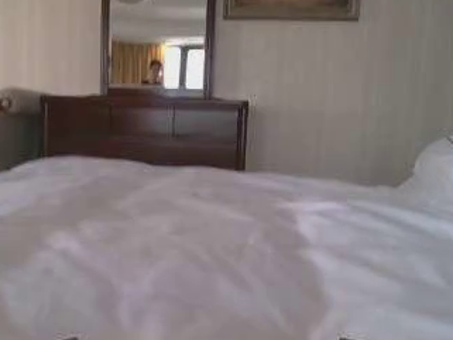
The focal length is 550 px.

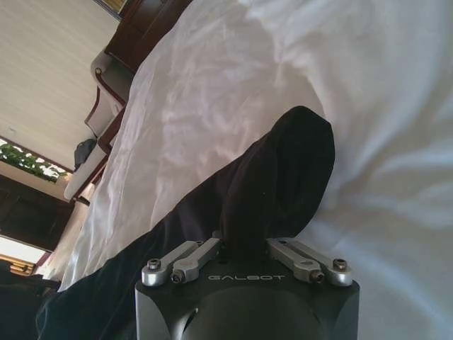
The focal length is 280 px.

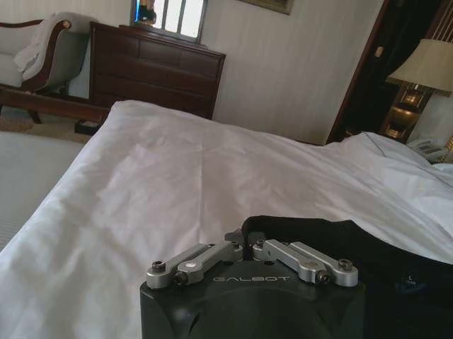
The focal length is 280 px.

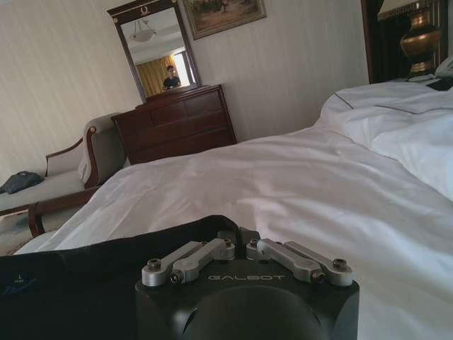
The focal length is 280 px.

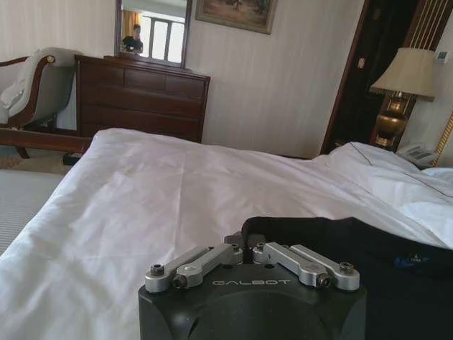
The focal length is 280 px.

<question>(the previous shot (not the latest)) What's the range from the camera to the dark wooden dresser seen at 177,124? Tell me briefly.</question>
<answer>About 2.80 meters from the camera.</answer>
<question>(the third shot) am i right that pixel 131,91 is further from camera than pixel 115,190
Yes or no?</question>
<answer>yes</answer>
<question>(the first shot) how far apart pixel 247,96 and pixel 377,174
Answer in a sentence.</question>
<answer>It comes to 0.93 meters.</answer>
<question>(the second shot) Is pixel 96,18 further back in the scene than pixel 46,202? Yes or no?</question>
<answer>no</answer>
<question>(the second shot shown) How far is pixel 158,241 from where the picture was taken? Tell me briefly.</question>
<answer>About 0.34 meters.</answer>
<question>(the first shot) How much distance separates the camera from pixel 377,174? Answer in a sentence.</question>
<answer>It's about 3.51 meters away.</answer>
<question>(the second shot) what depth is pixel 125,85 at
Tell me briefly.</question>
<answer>3.05 meters.</answer>
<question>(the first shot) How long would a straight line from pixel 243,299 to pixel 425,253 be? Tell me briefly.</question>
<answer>Roughly 0.21 meters in a straight line.</answer>
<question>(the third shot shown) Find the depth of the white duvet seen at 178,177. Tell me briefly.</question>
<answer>0.71 meters.</answer>
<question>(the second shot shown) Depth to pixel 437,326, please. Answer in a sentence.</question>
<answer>It's roughly 0.13 meters from the lens.</answer>
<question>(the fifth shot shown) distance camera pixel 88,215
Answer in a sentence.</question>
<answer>I'd estimate 0.63 meters.</answer>
